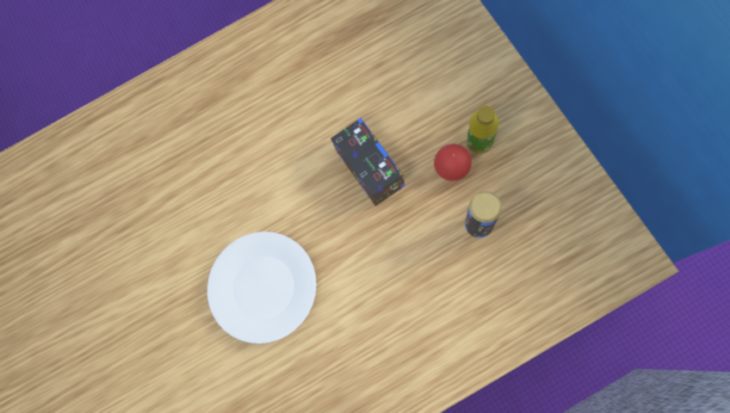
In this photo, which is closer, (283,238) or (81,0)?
(283,238)

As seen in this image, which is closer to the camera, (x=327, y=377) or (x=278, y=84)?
(x=327, y=377)

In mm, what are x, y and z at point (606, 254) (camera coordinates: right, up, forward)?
(431, -85, 1062)

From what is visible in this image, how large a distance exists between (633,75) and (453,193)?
1.517ft

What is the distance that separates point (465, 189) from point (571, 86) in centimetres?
56.5

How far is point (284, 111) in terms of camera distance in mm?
1199

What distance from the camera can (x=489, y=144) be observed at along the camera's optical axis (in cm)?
109.3

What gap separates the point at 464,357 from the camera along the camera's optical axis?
1.04 metres

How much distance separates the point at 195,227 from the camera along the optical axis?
115.6 centimetres

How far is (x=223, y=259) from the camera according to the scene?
1117 mm

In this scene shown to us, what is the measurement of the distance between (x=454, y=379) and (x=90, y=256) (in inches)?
28.91

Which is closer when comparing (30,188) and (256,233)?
(256,233)

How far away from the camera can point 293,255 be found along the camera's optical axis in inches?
43.63

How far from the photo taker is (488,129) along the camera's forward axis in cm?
103.5

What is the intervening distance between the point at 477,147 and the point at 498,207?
17.8 centimetres

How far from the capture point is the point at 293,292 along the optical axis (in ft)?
3.61

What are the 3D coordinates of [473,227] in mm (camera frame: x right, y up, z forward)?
(188, -36, 1026)
